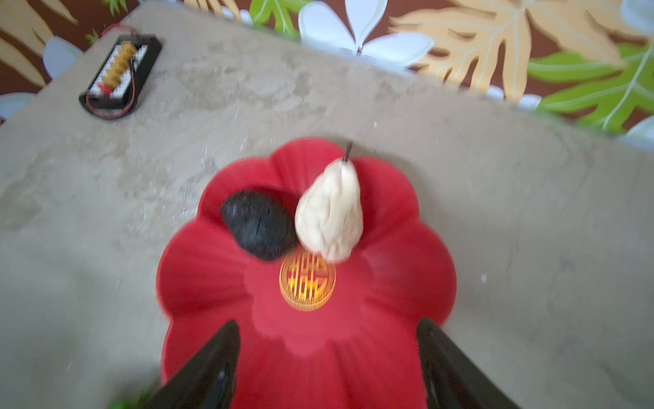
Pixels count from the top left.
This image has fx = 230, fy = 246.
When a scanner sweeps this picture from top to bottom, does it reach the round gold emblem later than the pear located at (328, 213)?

Yes

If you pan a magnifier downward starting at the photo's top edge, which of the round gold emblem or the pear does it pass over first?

The pear

